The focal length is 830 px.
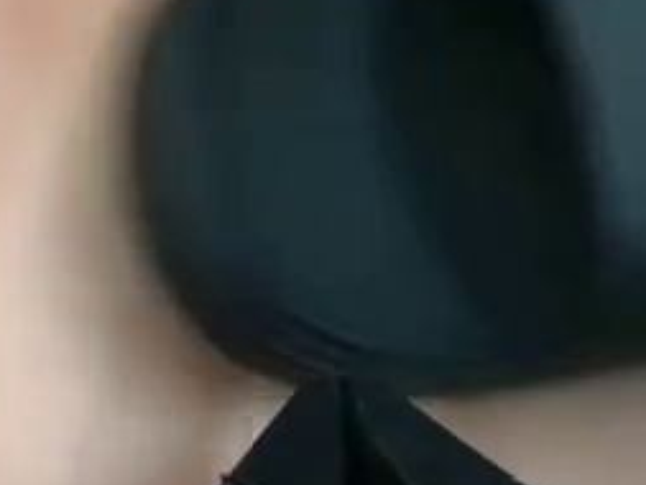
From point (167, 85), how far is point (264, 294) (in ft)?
0.129

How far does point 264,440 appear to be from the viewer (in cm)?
8.2

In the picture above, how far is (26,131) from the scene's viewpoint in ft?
0.447

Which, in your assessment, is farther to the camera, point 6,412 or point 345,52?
point 345,52

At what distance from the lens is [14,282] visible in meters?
0.126

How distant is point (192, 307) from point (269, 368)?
0.016 metres

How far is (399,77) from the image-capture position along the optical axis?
14.2 centimetres

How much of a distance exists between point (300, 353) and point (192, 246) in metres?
0.023

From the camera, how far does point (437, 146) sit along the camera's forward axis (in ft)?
0.456

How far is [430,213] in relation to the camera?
136 mm

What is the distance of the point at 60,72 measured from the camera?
14.3 centimetres

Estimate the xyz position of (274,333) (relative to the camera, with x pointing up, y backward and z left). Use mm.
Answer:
(-14, -125, 8)

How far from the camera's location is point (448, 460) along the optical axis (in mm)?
78

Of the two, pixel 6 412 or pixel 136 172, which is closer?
pixel 6 412

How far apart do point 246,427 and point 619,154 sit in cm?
7.2

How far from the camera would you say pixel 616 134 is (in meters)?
0.128

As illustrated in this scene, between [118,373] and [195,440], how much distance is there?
0.053ft

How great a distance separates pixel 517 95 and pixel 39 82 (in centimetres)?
8.1

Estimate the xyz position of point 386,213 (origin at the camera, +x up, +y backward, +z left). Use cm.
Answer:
(0.5, -13.4, -1.0)

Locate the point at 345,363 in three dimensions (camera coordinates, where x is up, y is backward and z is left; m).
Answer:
(-0.019, -0.128, -0.003)
